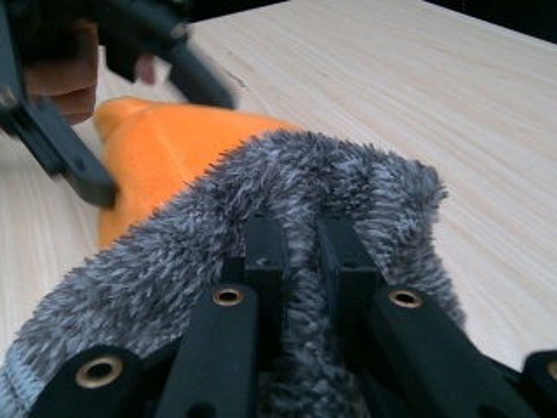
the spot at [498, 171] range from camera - 28.3 centimeters.
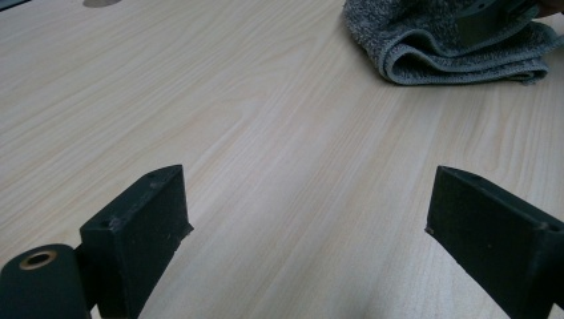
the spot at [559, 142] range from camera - 18.4 centimeters.
